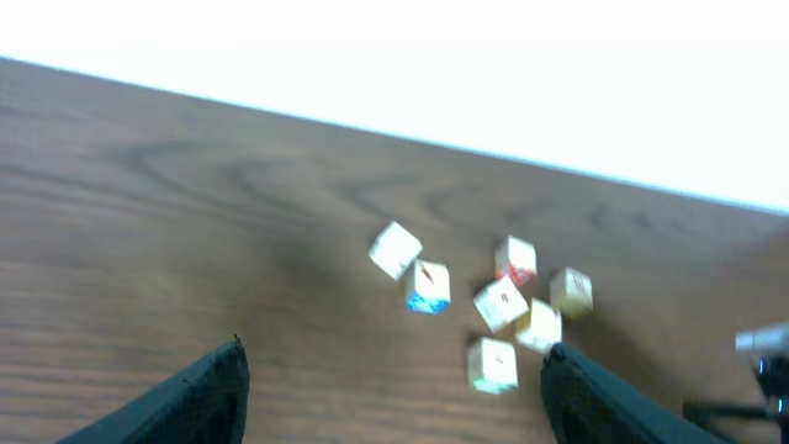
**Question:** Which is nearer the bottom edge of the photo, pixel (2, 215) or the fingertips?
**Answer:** The fingertips are closer to the bottom edge than pixel (2, 215).

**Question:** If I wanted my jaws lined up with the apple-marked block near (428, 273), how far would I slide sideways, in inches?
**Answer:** 1.1 in to the right to line up with the apple-marked block near (428, 273).

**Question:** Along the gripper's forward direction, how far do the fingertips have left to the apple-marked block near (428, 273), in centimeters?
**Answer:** 22.2 cm from the fingertips.

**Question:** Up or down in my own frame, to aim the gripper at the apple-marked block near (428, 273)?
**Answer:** To aim directly at the apple-marked block near (428, 273), the end effector must shift, in its own frame, down.

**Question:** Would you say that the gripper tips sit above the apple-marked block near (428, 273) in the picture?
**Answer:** No.

